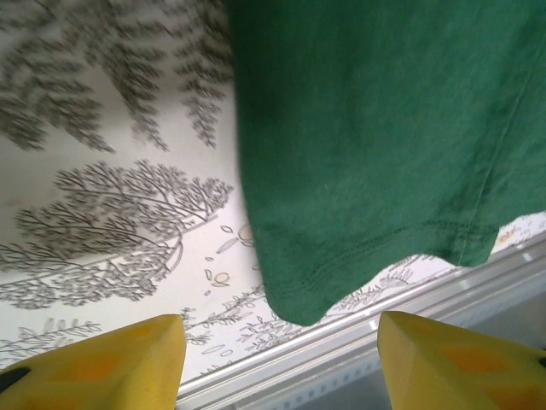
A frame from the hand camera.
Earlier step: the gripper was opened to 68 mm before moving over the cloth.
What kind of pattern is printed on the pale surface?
It has dark, line-drawn plants such as ferns and branching sprigs.
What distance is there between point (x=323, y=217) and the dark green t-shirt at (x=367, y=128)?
3.7 centimeters
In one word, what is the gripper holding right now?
Nothing
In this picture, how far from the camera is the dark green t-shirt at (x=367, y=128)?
10.2 centimeters
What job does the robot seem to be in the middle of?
Probably handling or folding cloth
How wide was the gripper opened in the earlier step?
68 mm
